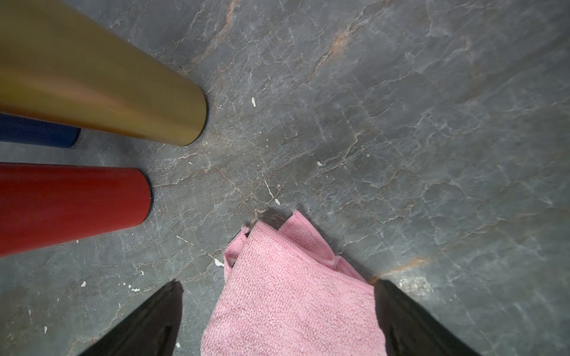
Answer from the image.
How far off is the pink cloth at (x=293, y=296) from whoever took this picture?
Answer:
Approx. 0.154 meters.
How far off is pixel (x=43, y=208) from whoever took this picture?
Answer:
Approx. 0.147 meters.
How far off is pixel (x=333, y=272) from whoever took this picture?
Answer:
Approx. 0.147 meters.
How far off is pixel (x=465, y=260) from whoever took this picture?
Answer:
Approx. 0.136 meters.
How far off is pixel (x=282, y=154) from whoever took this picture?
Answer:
Approx. 0.178 meters.
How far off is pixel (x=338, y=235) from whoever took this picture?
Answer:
Approx. 0.163 meters.
